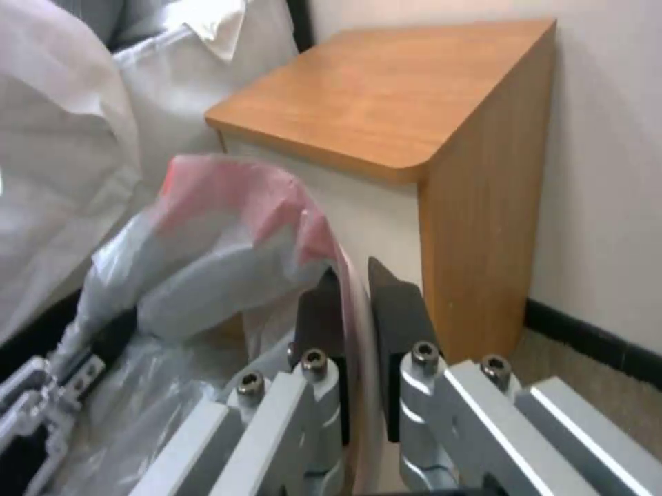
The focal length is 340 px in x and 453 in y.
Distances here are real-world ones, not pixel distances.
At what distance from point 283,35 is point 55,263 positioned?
51.3cm

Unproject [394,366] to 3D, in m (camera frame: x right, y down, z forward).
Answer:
(0.018, 0.025, 0.096)

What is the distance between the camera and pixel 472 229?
37.8cm

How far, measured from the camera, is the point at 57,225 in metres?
0.432

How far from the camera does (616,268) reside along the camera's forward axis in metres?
0.526

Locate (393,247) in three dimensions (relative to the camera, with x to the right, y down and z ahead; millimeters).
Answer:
(66, -1, 357)

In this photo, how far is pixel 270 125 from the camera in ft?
1.382

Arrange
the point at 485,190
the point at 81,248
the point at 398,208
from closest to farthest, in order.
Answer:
the point at 398,208 → the point at 485,190 → the point at 81,248

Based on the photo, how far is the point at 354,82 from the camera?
0.457 metres

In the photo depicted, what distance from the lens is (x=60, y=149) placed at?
405mm

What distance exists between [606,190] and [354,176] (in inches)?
16.09

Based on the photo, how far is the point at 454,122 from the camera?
311 millimetres

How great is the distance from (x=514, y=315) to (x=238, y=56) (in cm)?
62.6

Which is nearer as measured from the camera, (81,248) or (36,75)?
(36,75)

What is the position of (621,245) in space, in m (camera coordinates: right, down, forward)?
(0.445, -0.004, 0.506)

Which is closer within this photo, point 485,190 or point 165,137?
point 485,190

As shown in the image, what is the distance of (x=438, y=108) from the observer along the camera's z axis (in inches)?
13.31

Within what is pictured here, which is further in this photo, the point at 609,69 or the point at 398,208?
the point at 609,69

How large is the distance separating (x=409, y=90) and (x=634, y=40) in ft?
0.920

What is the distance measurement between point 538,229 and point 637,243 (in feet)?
0.438

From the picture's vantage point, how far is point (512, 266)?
53.2cm

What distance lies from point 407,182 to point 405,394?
21.2cm

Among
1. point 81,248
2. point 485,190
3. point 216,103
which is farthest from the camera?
point 216,103
